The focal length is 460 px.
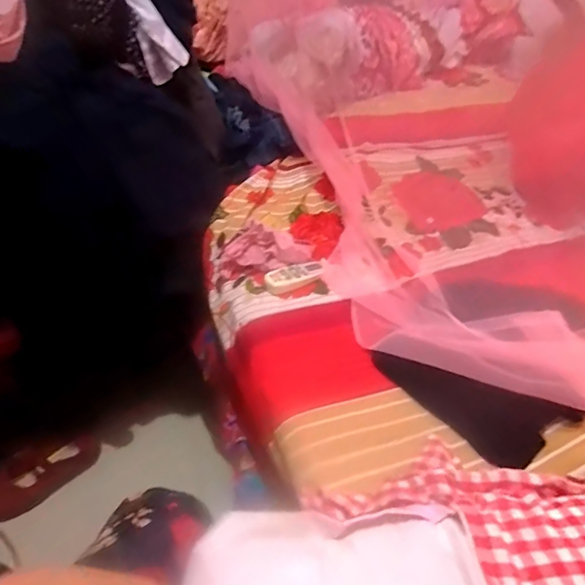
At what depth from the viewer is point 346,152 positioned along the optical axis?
100.7cm

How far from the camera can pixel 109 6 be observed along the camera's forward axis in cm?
71.0

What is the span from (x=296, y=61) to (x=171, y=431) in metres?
0.91

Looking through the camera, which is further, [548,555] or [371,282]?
[371,282]

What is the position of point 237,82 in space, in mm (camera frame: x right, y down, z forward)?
(-135, -520, 1120)

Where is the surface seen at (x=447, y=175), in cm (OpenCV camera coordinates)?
(34.6, -26.1, 102.0)

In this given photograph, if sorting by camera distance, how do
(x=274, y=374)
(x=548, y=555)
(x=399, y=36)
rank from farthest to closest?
(x=399, y=36) > (x=274, y=374) > (x=548, y=555)

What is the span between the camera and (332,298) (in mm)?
734

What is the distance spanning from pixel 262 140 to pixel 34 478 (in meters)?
0.85

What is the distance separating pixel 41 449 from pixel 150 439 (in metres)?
0.22

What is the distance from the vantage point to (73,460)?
99.7 centimetres

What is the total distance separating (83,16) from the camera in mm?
685

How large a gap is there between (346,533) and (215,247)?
0.53 m

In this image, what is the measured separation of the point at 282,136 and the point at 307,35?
342mm

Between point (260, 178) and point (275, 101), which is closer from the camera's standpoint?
point (260, 178)

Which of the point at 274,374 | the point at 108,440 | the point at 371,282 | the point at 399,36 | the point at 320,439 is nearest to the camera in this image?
the point at 320,439

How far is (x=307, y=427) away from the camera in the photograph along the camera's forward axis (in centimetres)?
59.3

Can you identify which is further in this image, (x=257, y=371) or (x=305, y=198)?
(x=305, y=198)

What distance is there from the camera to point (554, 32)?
1.61 m

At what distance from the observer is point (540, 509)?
1.348 ft

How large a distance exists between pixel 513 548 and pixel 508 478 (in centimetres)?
8.6

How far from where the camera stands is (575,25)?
1595mm

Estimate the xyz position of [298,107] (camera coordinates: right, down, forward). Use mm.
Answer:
(13, -422, 1036)
